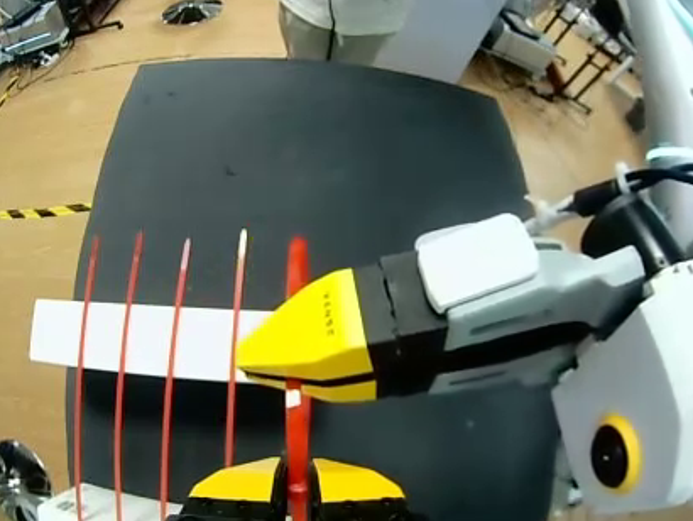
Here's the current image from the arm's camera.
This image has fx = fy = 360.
Which is closer: the spot at pixel (504, 493), the spot at pixel (54, 334)?
The spot at pixel (54, 334) is the nearer one.
Which is closer: the spot at pixel (252, 54), the spot at pixel (46, 428)?
The spot at pixel (46, 428) is the nearer one.
Which is closer: the spot at pixel (61, 268), the spot at pixel (570, 356)?
The spot at pixel (570, 356) is the nearer one.
Please report the distance between the lens and the spot at pixel (19, 313).
95.1 centimetres or so.
